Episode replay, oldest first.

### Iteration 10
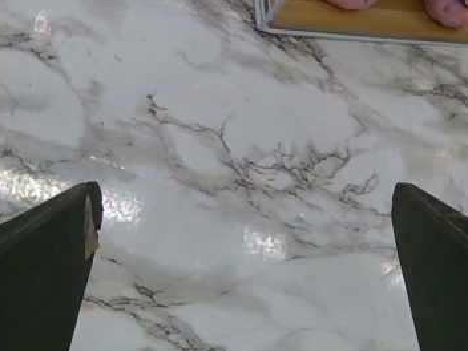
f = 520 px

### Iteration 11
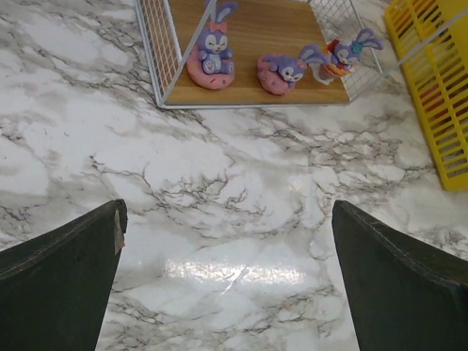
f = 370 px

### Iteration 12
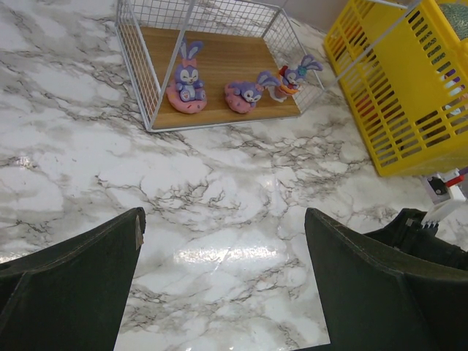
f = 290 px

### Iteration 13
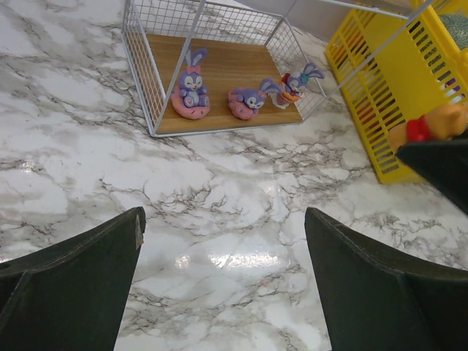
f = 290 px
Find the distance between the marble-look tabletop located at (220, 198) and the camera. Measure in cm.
42.0
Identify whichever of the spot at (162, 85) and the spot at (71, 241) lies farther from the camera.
spot at (162, 85)
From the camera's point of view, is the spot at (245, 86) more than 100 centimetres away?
no
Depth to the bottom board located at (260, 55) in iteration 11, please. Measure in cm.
49.6
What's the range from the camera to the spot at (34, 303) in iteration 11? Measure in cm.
9.0
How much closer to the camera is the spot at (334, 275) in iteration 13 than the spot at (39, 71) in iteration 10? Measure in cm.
22.3
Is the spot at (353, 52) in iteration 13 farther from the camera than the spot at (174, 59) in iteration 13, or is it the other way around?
spot at (353, 52) in iteration 13
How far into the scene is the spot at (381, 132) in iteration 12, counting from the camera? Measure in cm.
58.2
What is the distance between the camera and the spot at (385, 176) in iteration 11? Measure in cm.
54.2
